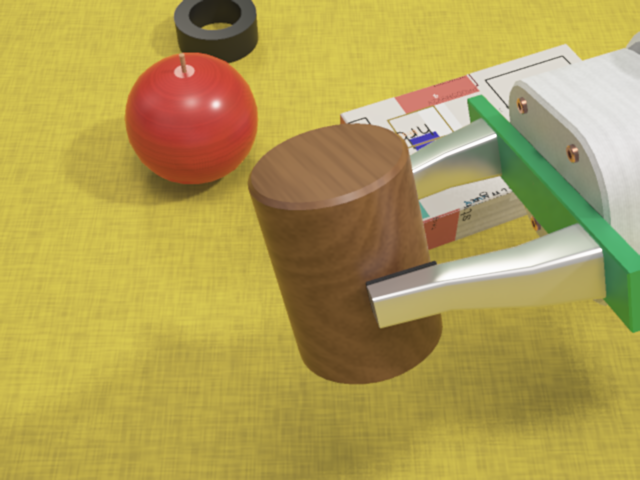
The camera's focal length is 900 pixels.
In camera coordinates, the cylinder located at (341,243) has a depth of 9.0 inches.
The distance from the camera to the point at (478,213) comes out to 17.4 inches.
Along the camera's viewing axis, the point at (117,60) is 21.5 inches out.
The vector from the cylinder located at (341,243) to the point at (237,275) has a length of 8.5 inches.
